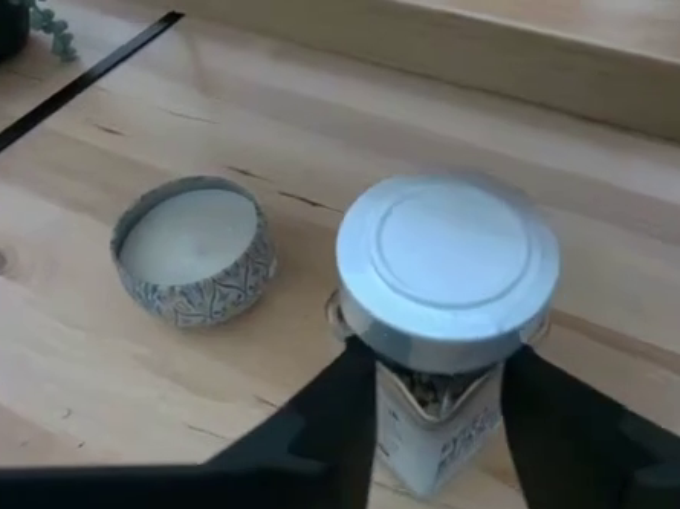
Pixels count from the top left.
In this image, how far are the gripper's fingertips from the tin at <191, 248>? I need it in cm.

12.7

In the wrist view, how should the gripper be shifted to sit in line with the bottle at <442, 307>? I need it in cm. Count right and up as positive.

-0.2, +2.0

